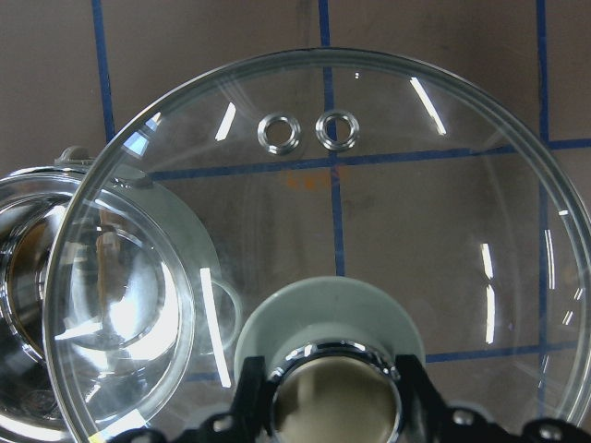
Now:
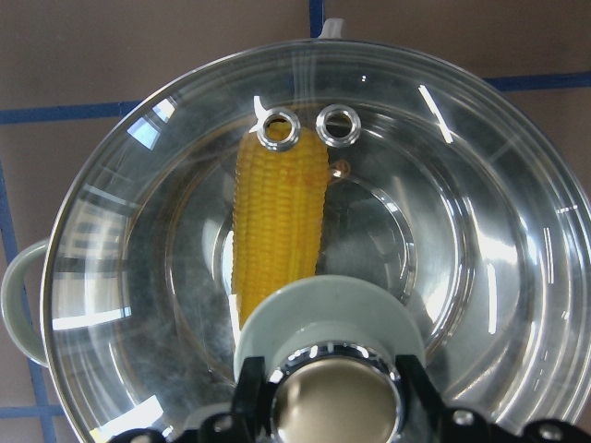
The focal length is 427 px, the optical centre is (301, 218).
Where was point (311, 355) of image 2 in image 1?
moved
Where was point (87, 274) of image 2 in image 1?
out of view
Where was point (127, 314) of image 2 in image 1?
out of view
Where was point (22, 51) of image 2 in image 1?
out of view
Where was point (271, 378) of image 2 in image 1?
moved
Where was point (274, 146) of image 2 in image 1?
moved
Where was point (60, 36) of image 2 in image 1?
out of view
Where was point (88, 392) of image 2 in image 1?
out of view
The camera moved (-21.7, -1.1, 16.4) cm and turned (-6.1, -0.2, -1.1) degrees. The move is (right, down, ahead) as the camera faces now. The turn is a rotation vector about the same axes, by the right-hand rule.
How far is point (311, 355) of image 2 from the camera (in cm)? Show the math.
In image 1: it moved, so can't triangulate
Estimated depth ≈ 13.1 cm
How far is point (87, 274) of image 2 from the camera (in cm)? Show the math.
In image 1: out of view, so can't triangulate
Estimated depth ≈ 18.6 cm
